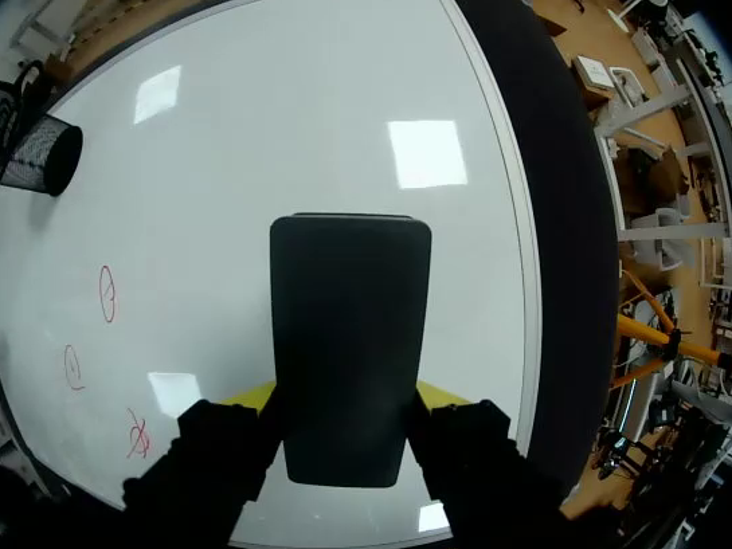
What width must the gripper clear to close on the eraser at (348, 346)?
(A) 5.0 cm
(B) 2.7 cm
A
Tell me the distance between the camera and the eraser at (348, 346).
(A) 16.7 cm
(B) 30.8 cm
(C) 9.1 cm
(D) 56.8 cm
C
